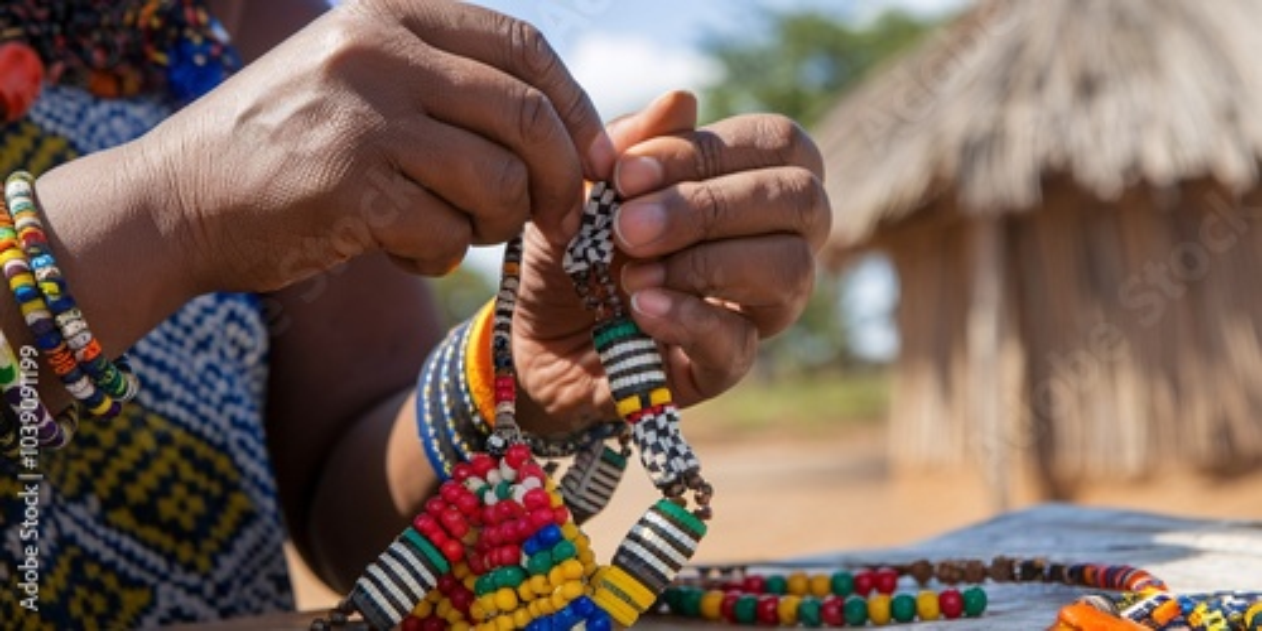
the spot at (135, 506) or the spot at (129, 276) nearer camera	spot at (129, 276)
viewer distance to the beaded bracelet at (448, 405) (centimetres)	81.5
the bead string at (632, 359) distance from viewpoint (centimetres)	73.4
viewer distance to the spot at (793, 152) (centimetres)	76.5
